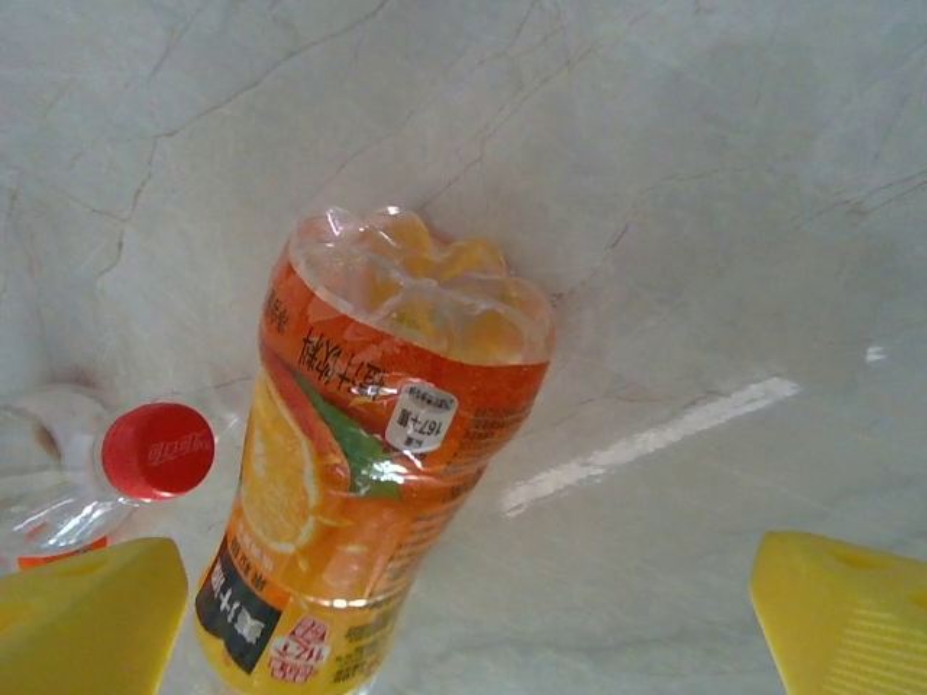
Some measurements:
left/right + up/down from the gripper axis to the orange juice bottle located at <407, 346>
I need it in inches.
Move 0.4 inches to the left and 1.2 inches up.

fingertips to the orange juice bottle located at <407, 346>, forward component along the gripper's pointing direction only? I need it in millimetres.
That'd be 20 millimetres.

